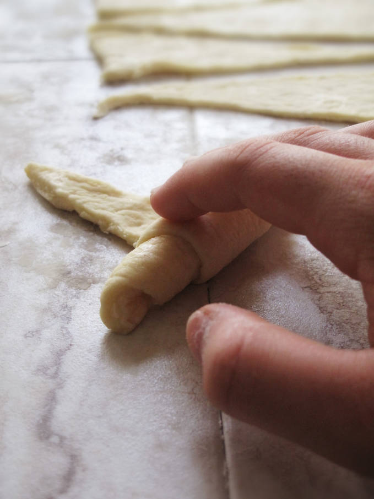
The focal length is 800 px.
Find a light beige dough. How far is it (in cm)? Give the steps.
Pixel: (150, 240)
Opposite edges: (26, 171), (221, 269)
Size in the image = √((221 - 26)² + (269 - 171)²) = 218 px
Real size ≈ 7.5 cm
Distance from the camera = focal length · real size / size in the image = 800 · 7.5 / 218 = 27.5 cm
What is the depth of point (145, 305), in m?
0.268
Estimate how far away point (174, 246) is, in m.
0.269
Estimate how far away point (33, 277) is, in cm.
28.8
